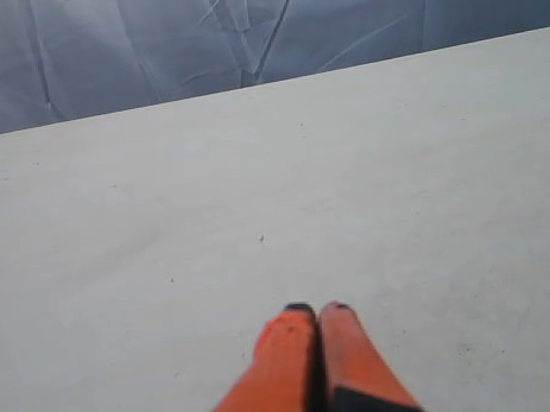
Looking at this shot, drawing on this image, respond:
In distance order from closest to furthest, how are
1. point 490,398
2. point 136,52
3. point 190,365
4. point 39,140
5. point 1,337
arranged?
point 490,398 → point 190,365 → point 1,337 → point 39,140 → point 136,52

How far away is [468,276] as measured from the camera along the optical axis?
0.476 metres

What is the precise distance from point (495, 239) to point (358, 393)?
45.3cm

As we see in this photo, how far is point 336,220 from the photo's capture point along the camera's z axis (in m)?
0.533

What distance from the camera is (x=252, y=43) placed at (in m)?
0.792

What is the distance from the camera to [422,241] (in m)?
0.505

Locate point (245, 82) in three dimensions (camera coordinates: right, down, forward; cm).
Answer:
(-4.2, -17.6, 83.3)

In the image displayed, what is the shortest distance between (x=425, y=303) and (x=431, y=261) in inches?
1.67

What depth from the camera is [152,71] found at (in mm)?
797

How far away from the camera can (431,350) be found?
43.5cm

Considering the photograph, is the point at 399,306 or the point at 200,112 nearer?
the point at 399,306

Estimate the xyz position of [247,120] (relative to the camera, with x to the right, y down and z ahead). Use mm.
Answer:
(-30, -95, 647)

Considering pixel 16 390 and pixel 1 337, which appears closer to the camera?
pixel 16 390

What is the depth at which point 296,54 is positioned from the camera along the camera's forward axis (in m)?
0.815

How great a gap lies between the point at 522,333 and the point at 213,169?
12.83 inches

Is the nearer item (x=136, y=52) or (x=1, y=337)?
(x=1, y=337)

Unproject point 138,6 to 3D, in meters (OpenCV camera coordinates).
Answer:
(-0.168, -0.246, 0.732)

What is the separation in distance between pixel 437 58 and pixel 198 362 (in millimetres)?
458

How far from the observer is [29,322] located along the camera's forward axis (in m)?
0.494

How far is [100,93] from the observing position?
0.801m

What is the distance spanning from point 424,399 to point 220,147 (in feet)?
1.083

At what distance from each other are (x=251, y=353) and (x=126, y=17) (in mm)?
479

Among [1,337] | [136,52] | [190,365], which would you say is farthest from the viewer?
[136,52]
